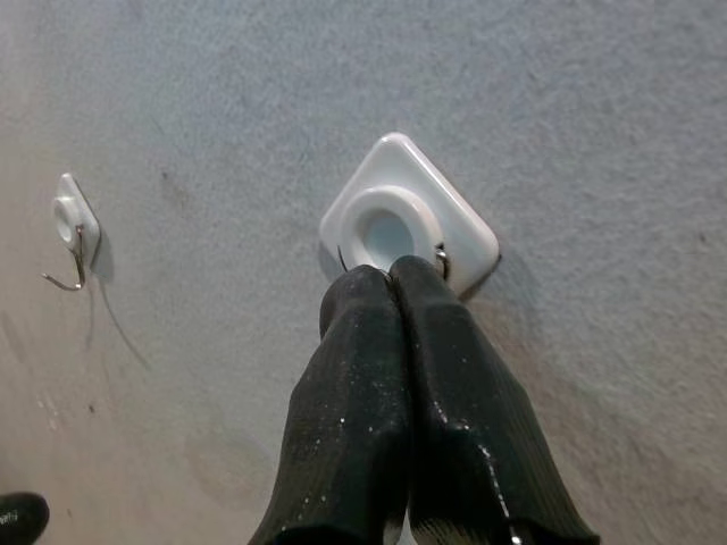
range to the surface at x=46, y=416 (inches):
17
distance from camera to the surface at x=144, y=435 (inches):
11
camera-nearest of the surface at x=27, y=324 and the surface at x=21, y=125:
surface at x=21, y=125
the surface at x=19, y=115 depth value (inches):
10
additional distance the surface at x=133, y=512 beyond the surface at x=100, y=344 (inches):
2
